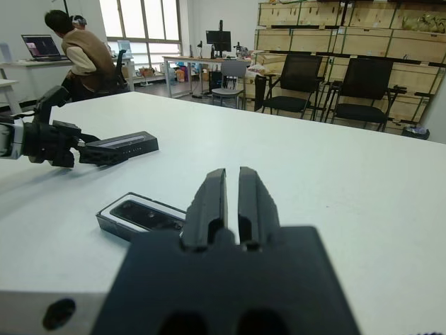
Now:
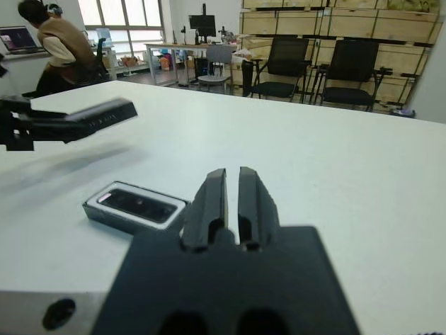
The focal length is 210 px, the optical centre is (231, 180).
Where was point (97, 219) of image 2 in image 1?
[109, 230]
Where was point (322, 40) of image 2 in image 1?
[335, 58]
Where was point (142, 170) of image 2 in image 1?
[155, 182]
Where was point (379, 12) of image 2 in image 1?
[393, 32]
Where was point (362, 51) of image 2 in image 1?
[375, 69]
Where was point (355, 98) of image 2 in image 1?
[368, 115]
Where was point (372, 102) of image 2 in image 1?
[385, 119]
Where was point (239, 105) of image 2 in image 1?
[250, 119]
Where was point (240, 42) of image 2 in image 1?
[254, 58]
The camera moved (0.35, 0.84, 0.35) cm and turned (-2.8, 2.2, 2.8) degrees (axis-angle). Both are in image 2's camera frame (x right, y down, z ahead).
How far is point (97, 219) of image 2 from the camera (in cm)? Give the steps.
Same point in image 1: (109, 230)
Lens distortion: small
Corrected for the turn = (109, 230) rotated by (2.8, -2.2, -2.8) degrees = (102, 226)
Parallax in y = 226 - 219 = 7 px, too small to triangulate
Estimated depth ~ 22.7 cm
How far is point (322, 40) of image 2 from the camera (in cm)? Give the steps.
Same point in image 1: (335, 58)
Lens distortion: small
Corrected for the turn = (335, 58) rotated by (2.8, -2.2, -2.8) degrees = (322, 41)
Parallax in y = 41 - 40 = 1 px, too small to triangulate
Estimated depth ~ 237.7 cm
